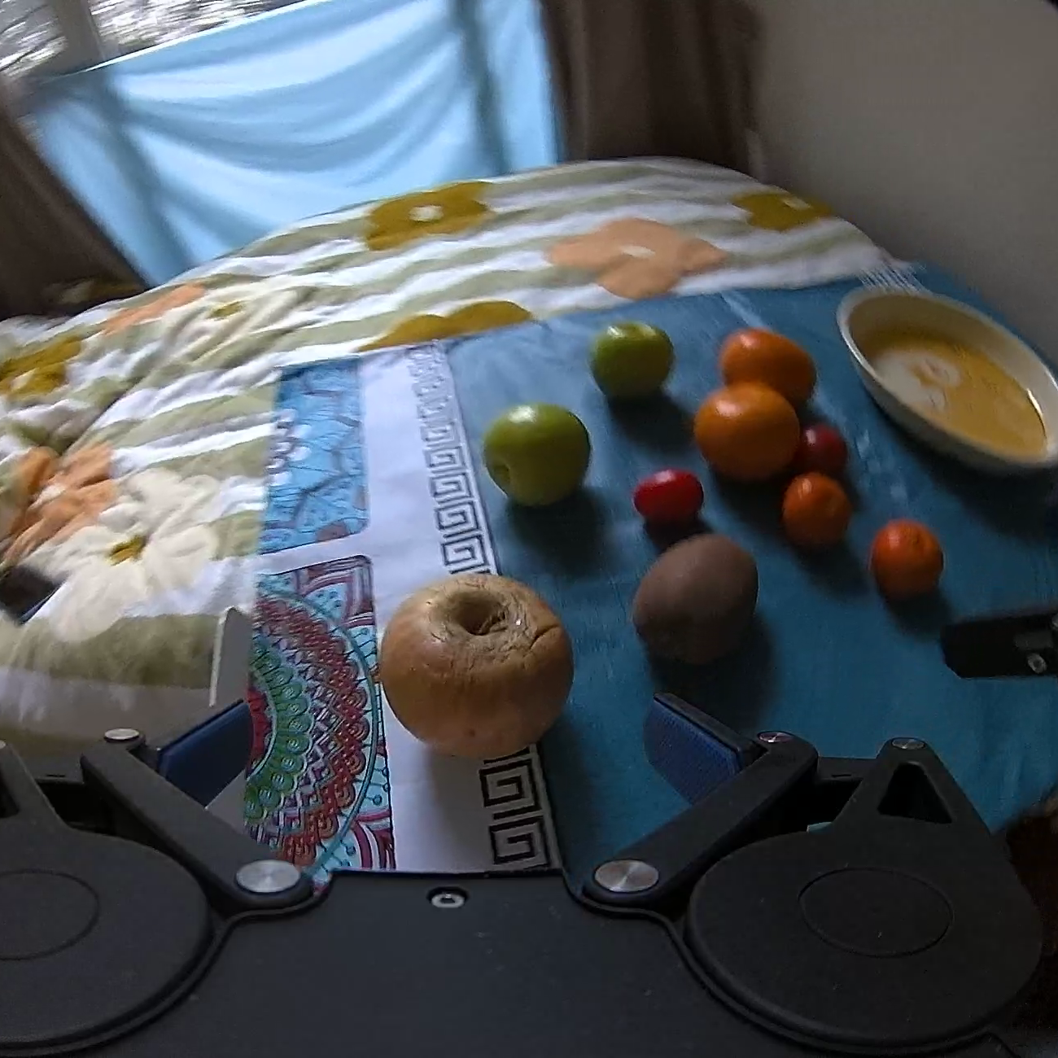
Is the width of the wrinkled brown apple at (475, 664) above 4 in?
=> No
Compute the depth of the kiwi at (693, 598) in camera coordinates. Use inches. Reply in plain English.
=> The kiwi at (693, 598) appears at a camera distance of 9.0 in.
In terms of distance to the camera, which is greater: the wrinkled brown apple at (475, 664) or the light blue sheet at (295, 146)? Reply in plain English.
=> For the wrinkled brown apple at (475, 664) versus the light blue sheet at (295, 146), the deeper object is the light blue sheet.
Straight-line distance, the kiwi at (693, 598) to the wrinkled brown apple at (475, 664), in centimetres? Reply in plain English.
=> Taking depth into account, the kiwi at (693, 598) and the wrinkled brown apple at (475, 664) are 9.5 cm apart.
